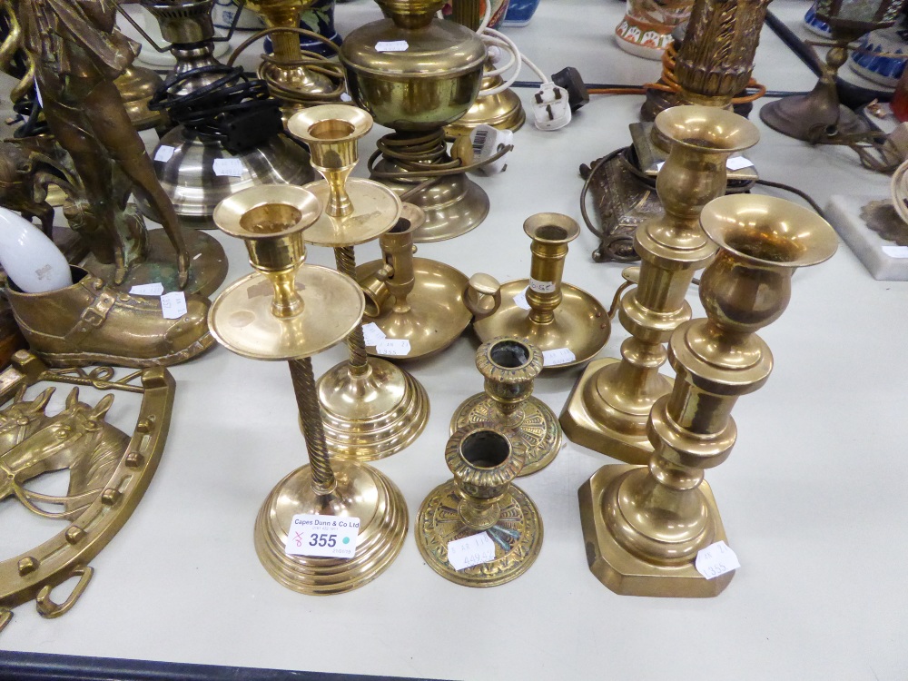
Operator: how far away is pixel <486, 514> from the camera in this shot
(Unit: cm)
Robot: 59.3 cm
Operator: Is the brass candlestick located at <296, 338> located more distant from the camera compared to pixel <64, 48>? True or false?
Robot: False
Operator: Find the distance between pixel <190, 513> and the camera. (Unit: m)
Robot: 0.639 m
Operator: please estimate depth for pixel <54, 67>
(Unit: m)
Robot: 0.628 m
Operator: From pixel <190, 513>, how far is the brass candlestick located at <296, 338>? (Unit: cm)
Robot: 29.2 cm
